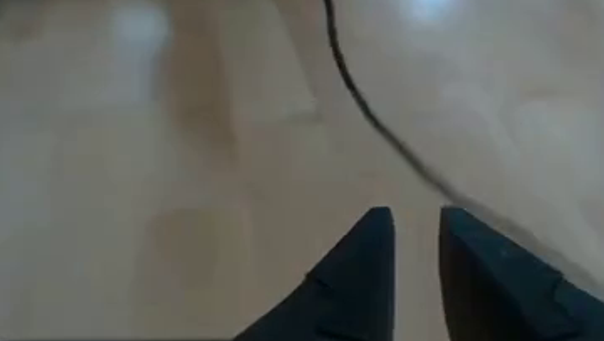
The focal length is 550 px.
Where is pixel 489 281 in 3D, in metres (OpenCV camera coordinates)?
(0.026, 0.015, 0.073)

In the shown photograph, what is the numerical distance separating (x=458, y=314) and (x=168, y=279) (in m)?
0.14

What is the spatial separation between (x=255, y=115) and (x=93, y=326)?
0.425ft

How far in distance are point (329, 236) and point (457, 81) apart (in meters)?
0.13

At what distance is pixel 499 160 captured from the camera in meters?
0.24

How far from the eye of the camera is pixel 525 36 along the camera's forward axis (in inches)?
13.18

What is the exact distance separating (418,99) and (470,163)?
2.26 inches

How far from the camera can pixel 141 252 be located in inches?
8.60

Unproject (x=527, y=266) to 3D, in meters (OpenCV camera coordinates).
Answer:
(0.032, 0.014, 0.076)

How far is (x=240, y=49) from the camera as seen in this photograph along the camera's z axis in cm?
34.4

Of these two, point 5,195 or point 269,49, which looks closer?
point 5,195

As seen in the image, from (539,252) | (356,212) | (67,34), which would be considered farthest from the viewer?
(67,34)

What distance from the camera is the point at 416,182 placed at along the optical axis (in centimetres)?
23.7

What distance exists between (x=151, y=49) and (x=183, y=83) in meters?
0.05

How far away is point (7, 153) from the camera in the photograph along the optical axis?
0.28 m

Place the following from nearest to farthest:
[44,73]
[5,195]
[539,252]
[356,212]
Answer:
[539,252] → [356,212] → [5,195] → [44,73]

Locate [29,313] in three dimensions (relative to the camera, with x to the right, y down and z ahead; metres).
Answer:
(-0.093, 0.048, 0.202)

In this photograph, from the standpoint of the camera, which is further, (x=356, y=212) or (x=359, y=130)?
(x=359, y=130)

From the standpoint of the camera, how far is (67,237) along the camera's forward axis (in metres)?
0.23

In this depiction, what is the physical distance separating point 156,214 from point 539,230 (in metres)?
0.15

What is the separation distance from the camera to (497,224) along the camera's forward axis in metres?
0.21

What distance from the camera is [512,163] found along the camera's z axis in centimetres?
24.1
